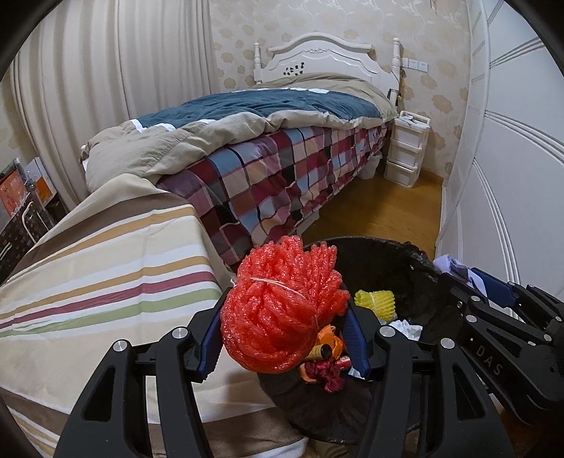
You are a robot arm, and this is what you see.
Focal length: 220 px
I want to know how far the surface at (332, 83) is from the surface at (405, 360). No need to be exact.
178 centimetres or so.
What depth would a depth sensor at the camera report for the surface at (196, 398)? No need to be exact.
The surface at (196, 398) sits about 10 centimetres away.
Which is the closer of the two, the surface at (164, 98) or the surface at (405, 360)?
The closer one is the surface at (405, 360).
Check whether the distance from the camera to the surface at (332, 83) exceeds 300 centimetres.
No
The surface at (257, 407) is less than 4.3 centimetres from camera, true?
No
Depth comparison between the surface at (182, 260) and the surface at (312, 153): which is farther?
The surface at (312, 153), by depth.
Taking depth into account, what's the distance between the surface at (182, 260) and the surface at (312, 153)? No need to be exact.
It comes to 64 centimetres.
